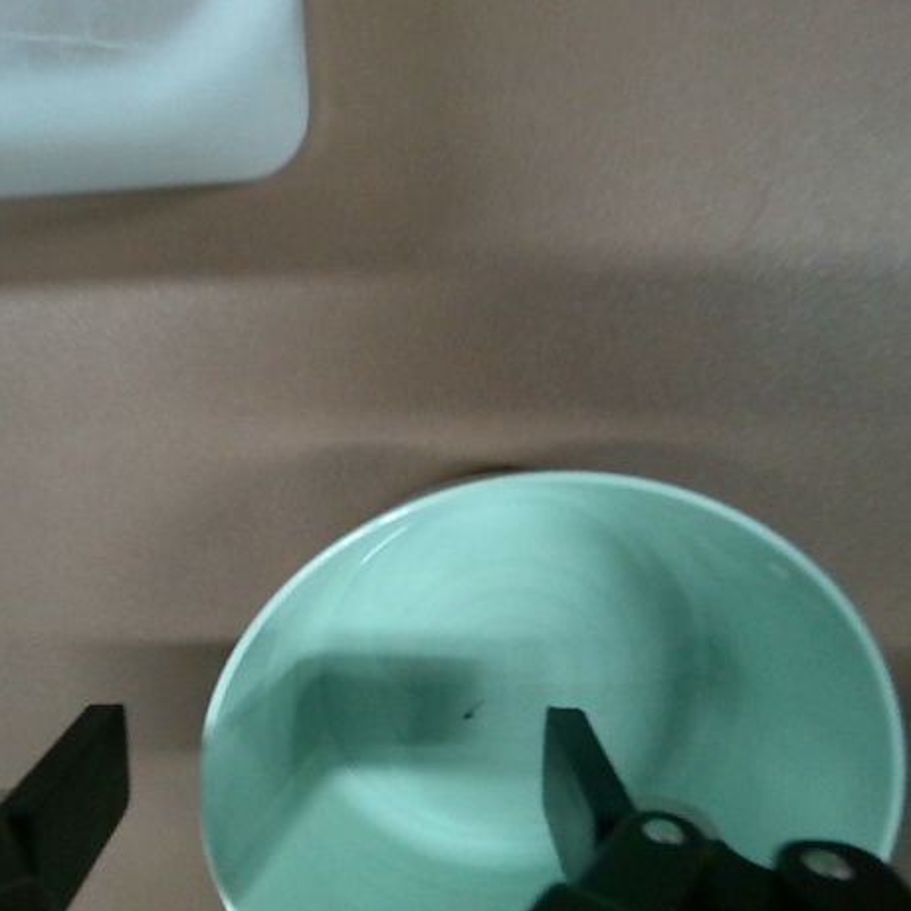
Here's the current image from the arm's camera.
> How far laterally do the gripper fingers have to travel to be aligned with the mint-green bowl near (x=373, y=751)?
right by 0.3 inches
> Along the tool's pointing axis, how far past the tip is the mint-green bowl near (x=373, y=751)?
0.4 inches
